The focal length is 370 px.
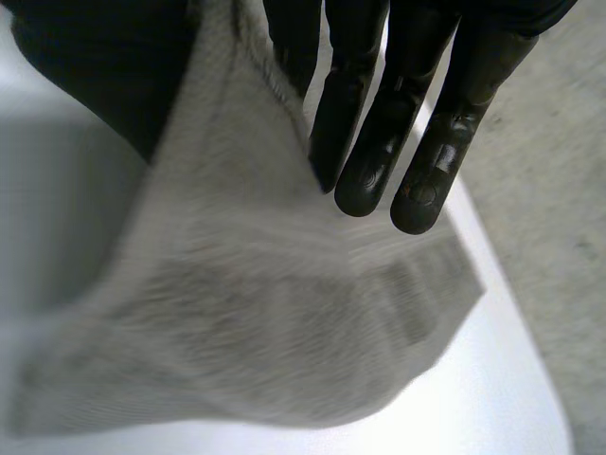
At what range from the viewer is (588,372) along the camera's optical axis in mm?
514

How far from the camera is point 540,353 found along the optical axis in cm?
54.3

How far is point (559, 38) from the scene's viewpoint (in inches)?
18.73

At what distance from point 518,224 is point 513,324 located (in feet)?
0.467

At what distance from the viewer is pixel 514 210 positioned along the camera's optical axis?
1.752ft

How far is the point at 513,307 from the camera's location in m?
0.540

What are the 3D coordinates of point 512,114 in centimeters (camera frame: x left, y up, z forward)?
(-29.8, 15.4, 51.8)

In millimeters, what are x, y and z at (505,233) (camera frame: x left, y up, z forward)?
(-302, -14, 546)

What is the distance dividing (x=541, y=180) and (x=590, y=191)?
0.187 ft

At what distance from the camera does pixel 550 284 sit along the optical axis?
523mm

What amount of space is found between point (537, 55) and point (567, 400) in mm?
486

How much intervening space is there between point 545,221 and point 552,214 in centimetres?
1.2

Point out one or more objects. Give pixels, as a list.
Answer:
- towel (266,323)

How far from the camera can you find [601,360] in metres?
0.503

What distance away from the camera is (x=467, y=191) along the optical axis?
561 millimetres
